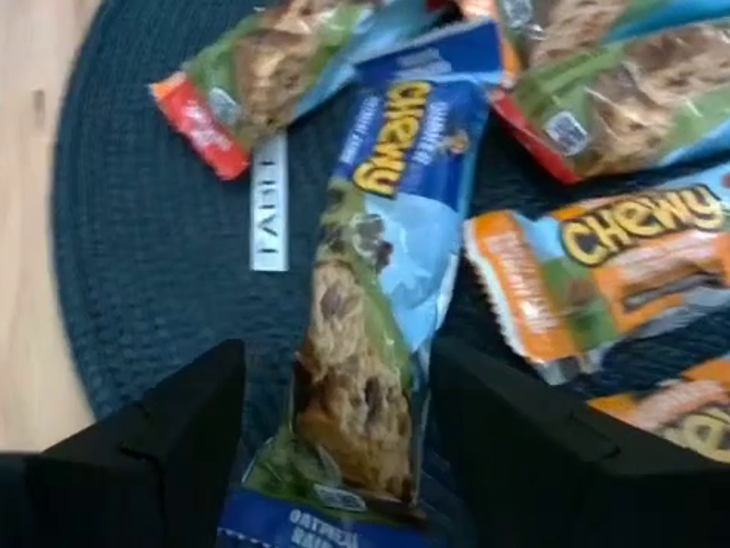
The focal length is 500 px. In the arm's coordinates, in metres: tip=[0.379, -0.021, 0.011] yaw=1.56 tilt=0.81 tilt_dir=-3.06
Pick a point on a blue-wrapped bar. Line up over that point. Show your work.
Blue-wrapped bar: at (384, 304)
Where the gripper would land: (340, 363)
Error right in the picture ≈ 0.010 m
Error up in the picture ≈ 0.012 m
Picture right, in the arm's axes = (cos(yaw), sin(yaw)) = (cos(1.56), sin(1.56)) = (0.011, 1.000)
Picture up, in the arm's axes = (-sin(yaw), cos(yaw)) = (-1.000, 0.011)
Move = error right × picture right + error up × picture up = 0.010 × (0.011, 1.000) + 0.012 × (-1.000, 0.011) = (-0.012, 0.010) m
Target = tip + move = (0.379, -0.021) + (-0.012, 0.010) = (0.367, -0.011) m
Distance to move = √((-0.012)² + 0.010²) = 0.016 m
Lined up to begin with (within 0.02 m)? 0.016 < 0.02, so yes
